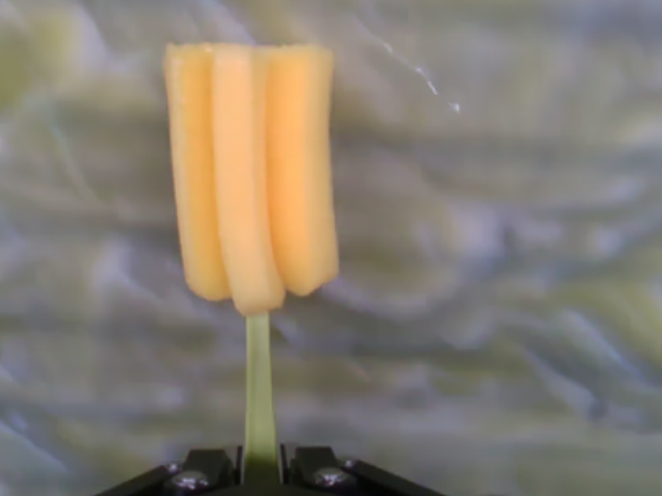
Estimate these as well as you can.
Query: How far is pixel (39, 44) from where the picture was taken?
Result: around 8.9 in
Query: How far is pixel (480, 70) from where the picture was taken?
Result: around 9.0 in
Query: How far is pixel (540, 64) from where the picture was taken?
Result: around 9.0 in
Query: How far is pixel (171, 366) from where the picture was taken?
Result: around 11.1 in
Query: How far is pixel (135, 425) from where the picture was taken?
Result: around 11.6 in
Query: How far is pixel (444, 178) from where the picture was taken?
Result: around 9.7 in
